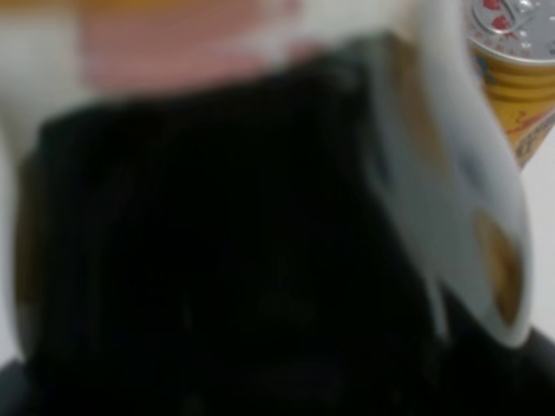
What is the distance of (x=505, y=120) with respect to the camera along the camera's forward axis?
0.645ft

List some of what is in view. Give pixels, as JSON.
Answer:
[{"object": "bottle", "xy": [217, 224]}]

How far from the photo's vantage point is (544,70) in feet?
0.576

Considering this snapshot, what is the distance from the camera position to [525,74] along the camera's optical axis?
0.177 m

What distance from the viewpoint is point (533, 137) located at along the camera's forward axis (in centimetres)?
21.7

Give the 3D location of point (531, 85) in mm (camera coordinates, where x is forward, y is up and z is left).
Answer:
(180, 43, -87)

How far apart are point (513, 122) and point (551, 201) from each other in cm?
7.4

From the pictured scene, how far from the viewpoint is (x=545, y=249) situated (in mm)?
241

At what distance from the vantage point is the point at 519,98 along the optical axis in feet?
0.609

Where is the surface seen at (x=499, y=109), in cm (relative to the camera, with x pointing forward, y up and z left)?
(19.2, 3.7, -8.1)

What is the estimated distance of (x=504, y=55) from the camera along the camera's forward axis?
6.93 inches

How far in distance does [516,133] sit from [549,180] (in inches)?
2.63

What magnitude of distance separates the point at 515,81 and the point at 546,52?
1.3 cm

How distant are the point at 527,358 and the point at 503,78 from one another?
4.38 inches

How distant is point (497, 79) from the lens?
182mm
